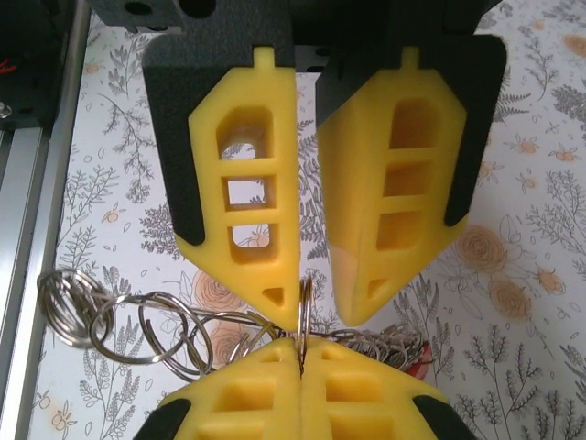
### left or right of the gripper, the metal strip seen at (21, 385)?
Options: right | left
left

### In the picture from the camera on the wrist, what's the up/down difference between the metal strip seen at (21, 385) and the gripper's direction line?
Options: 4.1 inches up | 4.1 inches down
4.1 inches down

